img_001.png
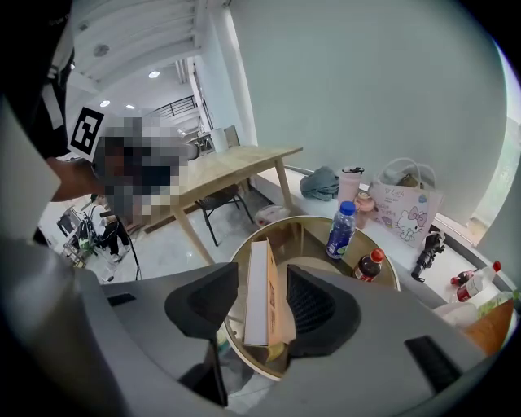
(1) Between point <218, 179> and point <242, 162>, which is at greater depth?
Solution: Point <242, 162>
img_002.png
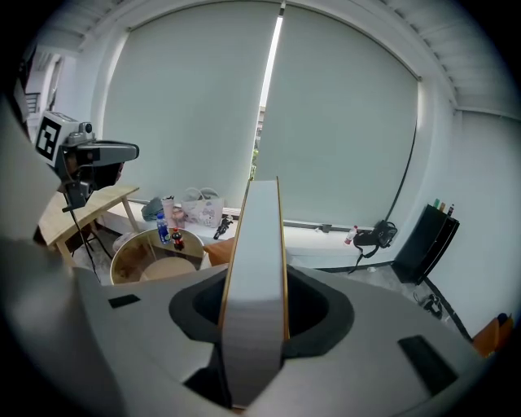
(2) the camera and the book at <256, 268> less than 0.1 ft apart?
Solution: Nope
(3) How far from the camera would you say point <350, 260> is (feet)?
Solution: 3.6 ft
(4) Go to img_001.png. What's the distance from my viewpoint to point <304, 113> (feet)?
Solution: 2.3 ft
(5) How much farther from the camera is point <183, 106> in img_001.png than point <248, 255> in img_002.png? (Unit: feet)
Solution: 15.5 ft
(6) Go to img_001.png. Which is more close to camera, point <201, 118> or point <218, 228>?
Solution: Point <218, 228>
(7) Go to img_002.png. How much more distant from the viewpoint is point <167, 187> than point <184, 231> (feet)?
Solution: 0.6 ft
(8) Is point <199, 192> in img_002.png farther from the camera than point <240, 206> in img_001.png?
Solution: Nope
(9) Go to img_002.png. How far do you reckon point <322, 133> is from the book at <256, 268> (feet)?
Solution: 3.4 ft
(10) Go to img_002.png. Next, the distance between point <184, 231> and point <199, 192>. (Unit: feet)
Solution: 1.2 ft
